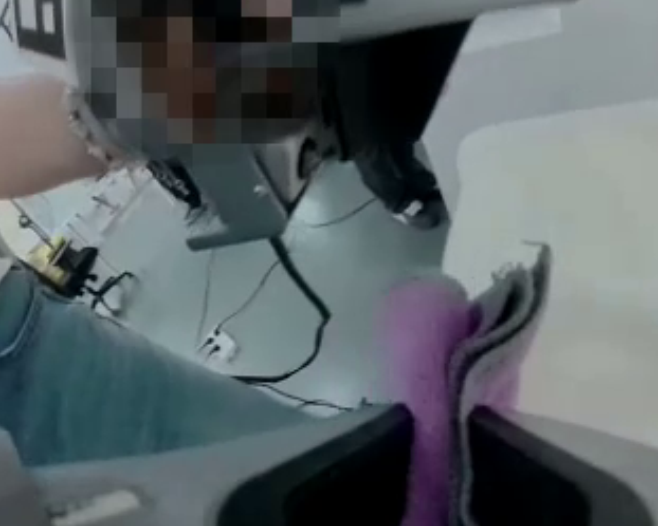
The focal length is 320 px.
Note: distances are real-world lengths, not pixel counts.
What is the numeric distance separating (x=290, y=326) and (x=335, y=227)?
1.874ft

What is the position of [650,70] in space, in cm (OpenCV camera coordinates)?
(62.2, -41.1, 36.3)

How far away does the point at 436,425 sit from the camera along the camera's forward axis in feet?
0.310

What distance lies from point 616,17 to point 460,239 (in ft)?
2.014

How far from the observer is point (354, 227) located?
1.626 metres

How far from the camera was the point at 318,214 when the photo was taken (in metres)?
1.876

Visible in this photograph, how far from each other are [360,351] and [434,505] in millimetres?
1100

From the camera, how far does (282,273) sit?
5.600 feet

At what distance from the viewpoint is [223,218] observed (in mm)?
135

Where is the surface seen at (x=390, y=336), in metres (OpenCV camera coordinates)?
(0.021, 0.027, 0.112)

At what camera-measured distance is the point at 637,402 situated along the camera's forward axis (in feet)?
0.327

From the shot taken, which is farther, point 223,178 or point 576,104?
point 576,104

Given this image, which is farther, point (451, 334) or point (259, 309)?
point (259, 309)

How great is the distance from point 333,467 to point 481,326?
6.7cm

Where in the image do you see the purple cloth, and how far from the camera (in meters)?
[424,362], 0.102 meters

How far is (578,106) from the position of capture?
1.624 ft

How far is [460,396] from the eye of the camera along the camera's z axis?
95mm

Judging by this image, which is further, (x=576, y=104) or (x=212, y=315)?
(x=212, y=315)
